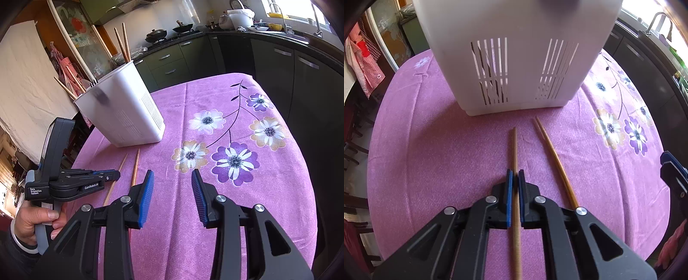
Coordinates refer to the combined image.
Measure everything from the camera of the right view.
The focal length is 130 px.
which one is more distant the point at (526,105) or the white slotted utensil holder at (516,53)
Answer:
The point at (526,105)
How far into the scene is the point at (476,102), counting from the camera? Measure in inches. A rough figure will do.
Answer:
~5 in
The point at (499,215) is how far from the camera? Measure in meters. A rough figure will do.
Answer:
~0.07 m
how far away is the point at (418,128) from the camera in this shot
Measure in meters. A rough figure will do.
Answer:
~0.15 m
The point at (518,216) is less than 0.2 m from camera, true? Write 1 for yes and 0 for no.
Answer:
1
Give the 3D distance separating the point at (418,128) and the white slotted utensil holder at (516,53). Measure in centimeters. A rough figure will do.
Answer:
~16 cm
